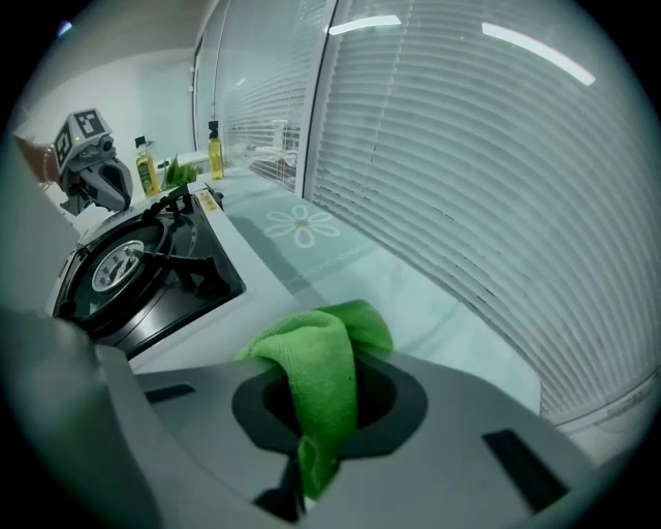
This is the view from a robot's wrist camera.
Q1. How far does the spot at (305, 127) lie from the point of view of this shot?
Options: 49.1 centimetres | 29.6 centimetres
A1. 29.6 centimetres

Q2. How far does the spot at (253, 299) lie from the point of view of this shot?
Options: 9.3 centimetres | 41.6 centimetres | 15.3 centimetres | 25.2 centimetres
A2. 9.3 centimetres

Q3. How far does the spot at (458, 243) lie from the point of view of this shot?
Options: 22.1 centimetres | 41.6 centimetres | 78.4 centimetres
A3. 22.1 centimetres

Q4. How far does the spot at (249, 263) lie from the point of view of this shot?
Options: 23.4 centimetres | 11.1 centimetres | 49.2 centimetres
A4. 11.1 centimetres

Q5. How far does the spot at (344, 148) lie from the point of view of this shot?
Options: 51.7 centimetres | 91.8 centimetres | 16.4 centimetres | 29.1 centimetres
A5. 29.1 centimetres

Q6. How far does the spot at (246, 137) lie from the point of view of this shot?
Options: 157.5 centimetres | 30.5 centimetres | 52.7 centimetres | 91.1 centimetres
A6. 52.7 centimetres

